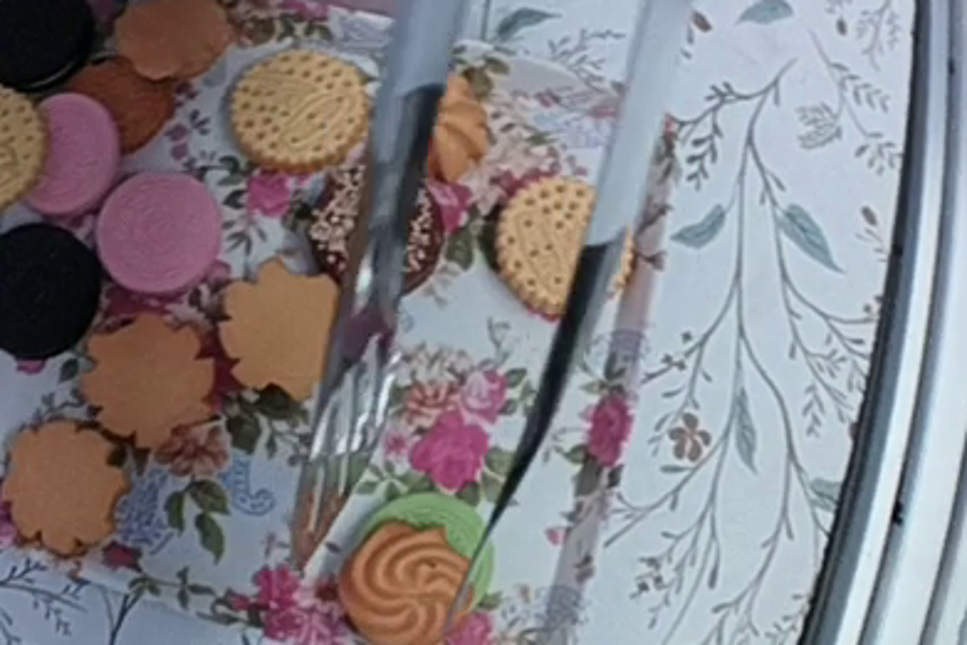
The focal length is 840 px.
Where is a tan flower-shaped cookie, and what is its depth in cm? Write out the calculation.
Pixel: (147, 386)
Opposite edges: (119, 330), (175, 426)
Span in pixels = sqrt((175 - 119)^2 + (426 - 330)^2) = 111 px
Actual span: about 3.6 cm
Distance from the camera = focal length * actual span / span in pixels = 840 * 3.6 / 111 = 27.2 cm
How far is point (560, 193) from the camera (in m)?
0.283
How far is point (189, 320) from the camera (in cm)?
27.6
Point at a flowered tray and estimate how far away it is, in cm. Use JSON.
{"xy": [206, 505], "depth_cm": 26.4}
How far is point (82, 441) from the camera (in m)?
0.252
